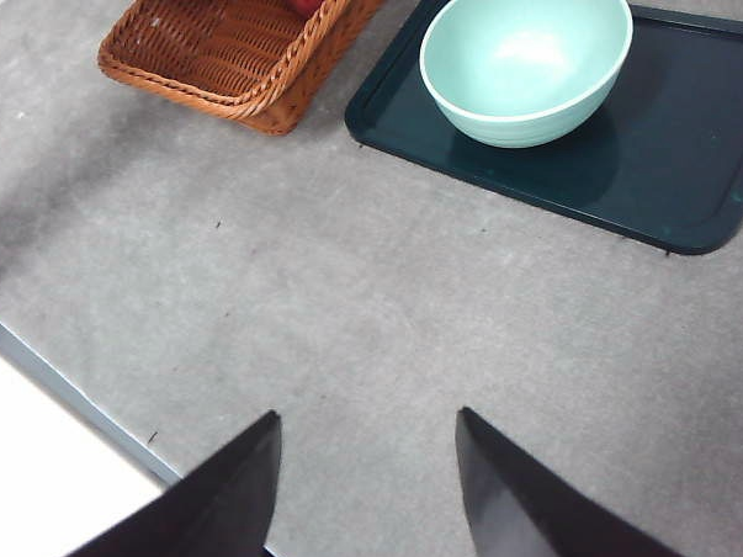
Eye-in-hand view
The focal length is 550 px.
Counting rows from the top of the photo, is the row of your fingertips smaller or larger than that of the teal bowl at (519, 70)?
The row number is larger for the fingertips.

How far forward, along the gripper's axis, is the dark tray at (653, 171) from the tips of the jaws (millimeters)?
227 mm or so.

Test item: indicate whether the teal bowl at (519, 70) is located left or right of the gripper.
My answer: right.

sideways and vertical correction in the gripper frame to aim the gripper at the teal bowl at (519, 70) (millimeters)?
The gripper should go 105 mm to the right and 77 mm up.

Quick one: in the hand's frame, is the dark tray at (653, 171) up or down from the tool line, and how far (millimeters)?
In the tool frame, the vertical correction needed to align with the dark tray at (653, 171) is 21 mm up.

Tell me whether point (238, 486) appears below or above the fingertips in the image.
Point (238, 486) appears below the fingertips in the image.

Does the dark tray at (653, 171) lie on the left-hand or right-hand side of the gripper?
Right, that's it.

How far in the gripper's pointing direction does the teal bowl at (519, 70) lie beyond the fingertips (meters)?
0.308 m along the approach axis.

